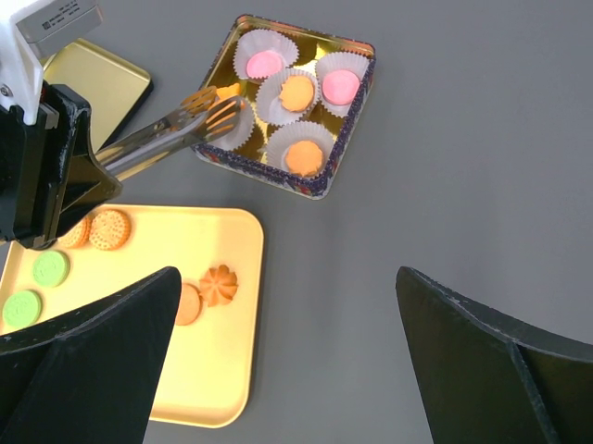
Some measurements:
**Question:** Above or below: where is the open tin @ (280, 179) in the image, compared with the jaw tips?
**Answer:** above

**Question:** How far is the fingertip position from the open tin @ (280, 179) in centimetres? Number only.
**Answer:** 24.2

